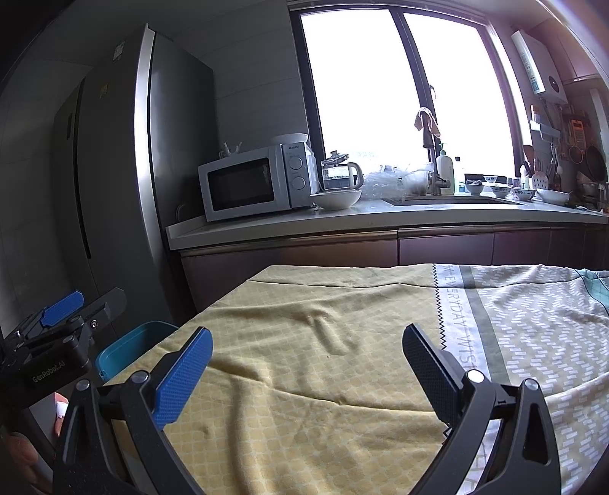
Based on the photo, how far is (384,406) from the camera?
166mm

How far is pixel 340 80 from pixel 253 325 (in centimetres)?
137.7

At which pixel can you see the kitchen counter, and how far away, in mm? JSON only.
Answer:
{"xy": [381, 221], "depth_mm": 611}

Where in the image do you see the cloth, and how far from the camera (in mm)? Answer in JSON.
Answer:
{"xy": [304, 323], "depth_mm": 309}

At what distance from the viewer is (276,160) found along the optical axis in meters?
0.766

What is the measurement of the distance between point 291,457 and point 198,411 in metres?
0.102

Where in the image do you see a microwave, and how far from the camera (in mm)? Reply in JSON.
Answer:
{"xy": [251, 183], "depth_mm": 830}

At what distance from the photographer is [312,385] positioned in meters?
0.204

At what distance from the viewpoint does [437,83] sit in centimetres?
92.6

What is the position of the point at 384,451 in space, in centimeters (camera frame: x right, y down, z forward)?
(5.8, 13.9, 12.4)

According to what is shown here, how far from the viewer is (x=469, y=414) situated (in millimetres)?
45

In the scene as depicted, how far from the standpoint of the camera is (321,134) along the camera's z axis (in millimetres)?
1150

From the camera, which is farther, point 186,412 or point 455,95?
point 455,95

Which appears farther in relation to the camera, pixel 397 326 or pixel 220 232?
pixel 220 232

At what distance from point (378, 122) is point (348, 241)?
35.41 inches

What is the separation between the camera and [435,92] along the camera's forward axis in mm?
955

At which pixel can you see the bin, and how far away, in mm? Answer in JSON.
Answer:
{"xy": [125, 342], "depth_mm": 396}

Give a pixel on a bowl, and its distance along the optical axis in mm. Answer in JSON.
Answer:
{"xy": [336, 197], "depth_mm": 750}

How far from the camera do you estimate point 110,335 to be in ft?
3.008

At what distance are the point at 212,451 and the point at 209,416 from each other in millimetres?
41

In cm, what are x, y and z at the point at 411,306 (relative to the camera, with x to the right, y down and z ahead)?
(15.0, 6.1, 30.7)
